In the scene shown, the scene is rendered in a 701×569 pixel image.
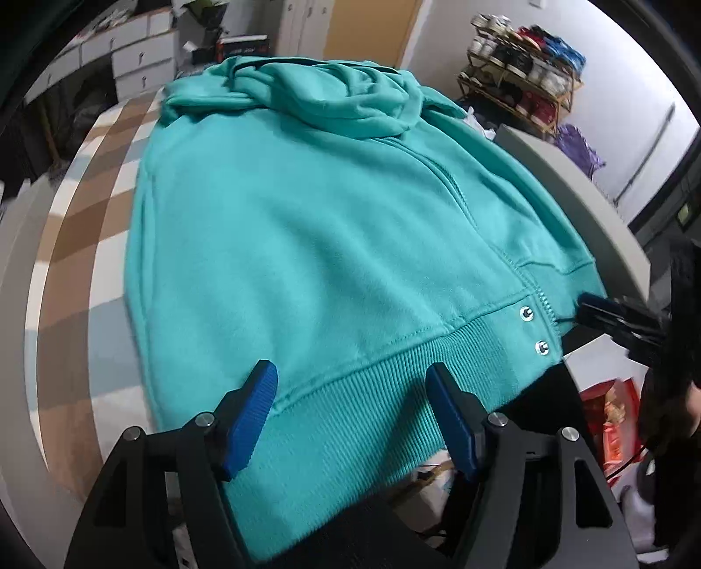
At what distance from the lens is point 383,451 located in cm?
10.2

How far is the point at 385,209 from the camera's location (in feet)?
0.58

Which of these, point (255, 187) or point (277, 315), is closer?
point (277, 315)

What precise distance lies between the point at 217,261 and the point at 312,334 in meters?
0.07

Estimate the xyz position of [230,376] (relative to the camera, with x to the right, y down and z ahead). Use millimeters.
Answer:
(-53, 34, 107)

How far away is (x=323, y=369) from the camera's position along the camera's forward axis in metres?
0.12

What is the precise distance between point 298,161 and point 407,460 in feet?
0.70

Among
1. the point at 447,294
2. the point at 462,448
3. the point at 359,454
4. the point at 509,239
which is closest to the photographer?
the point at 462,448

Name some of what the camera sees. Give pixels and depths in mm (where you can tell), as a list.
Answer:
- checked blanket (66, 245)
- teal hoodie (307, 245): 151 mm
- zipper (543, 300)
- ribbed hem (351, 394): 112 mm

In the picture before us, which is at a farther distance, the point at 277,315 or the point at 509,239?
the point at 509,239

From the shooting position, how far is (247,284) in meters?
0.13

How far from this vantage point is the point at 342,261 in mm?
146

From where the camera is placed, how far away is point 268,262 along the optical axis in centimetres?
14.0

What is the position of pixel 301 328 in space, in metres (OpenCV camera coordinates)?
(-0.023, 0.014, 0.126)

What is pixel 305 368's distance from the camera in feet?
0.38

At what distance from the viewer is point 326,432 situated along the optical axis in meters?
0.10

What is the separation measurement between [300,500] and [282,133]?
27.6 cm

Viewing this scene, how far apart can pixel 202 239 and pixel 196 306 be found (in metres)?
0.04
